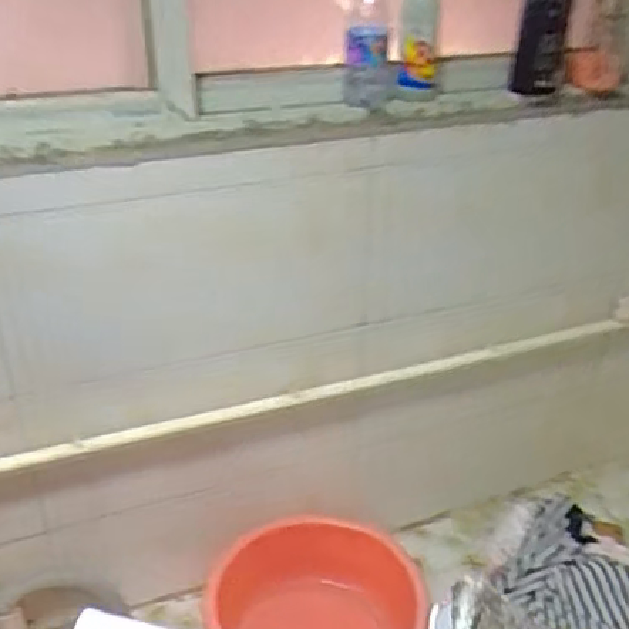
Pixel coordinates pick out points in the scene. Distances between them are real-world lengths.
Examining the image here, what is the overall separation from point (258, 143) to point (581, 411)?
1.068 metres

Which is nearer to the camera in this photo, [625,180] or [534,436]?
[625,180]

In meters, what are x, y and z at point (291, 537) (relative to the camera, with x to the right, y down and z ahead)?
(-0.049, 0.462, 1.645)

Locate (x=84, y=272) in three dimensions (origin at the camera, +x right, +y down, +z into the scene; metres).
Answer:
(-0.359, -0.065, 1.275)

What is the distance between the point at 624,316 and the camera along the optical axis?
5.571 feet

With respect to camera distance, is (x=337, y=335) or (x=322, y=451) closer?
(x=337, y=335)

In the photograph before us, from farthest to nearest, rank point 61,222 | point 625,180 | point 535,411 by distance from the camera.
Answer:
point 535,411, point 625,180, point 61,222

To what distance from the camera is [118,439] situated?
4.434ft

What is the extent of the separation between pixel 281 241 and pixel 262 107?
0.216 metres

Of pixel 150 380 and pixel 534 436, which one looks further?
pixel 534 436

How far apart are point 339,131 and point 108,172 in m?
0.366

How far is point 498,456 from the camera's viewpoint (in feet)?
6.177

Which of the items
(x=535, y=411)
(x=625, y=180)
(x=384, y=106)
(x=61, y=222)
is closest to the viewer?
(x=61, y=222)

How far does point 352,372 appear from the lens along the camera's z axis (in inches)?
58.69

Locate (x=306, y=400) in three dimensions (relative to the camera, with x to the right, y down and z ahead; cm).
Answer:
(-1.4, 16.0, 148.5)

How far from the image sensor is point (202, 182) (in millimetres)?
1211

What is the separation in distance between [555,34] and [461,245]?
39.4 centimetres

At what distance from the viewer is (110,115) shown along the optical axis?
115.5 cm

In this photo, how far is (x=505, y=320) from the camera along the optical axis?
1583 mm

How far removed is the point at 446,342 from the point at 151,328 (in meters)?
0.555

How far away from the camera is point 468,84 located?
141.8 cm

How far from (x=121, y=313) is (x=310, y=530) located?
2.068 ft

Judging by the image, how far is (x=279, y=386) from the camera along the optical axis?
1.441 meters
